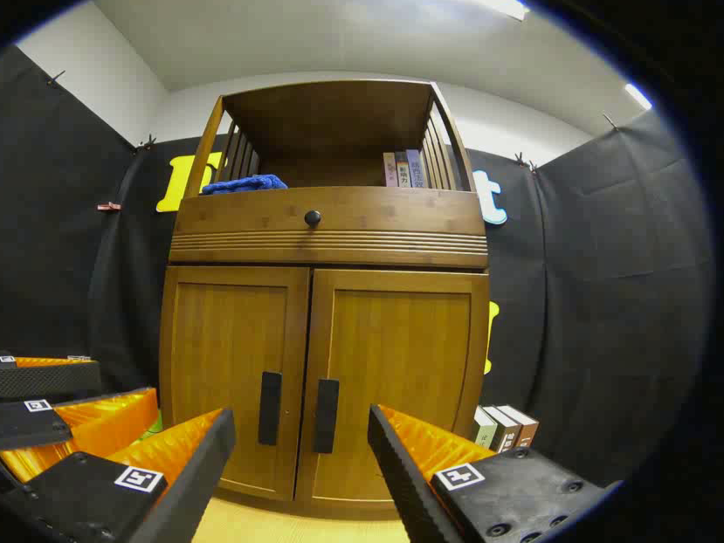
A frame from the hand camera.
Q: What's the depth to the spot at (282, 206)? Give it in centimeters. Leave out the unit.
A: 45.7
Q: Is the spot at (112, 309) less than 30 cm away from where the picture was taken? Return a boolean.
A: false
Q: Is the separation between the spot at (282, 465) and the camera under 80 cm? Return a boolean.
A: true
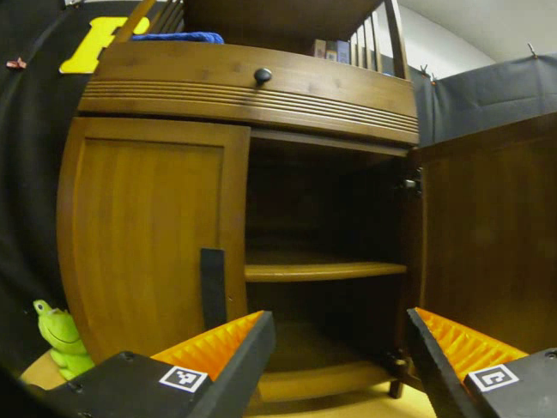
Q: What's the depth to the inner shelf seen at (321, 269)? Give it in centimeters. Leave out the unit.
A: 41.4
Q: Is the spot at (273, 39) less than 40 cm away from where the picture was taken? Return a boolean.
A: false
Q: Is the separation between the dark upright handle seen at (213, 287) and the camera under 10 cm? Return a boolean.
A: false
